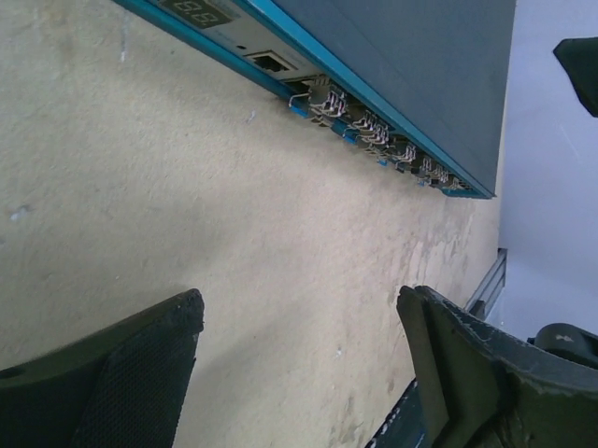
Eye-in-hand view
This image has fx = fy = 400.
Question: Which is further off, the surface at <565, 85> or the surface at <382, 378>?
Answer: Looks like the surface at <565, 85>.

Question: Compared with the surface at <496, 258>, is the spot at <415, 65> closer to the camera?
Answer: Yes.

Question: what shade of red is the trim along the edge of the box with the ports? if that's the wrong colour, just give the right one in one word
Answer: teal

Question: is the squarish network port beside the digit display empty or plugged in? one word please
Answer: empty

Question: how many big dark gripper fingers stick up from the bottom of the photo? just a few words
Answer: two gripper fingers

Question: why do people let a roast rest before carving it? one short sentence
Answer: resting helps the meat hold on to its juices when it's cut.

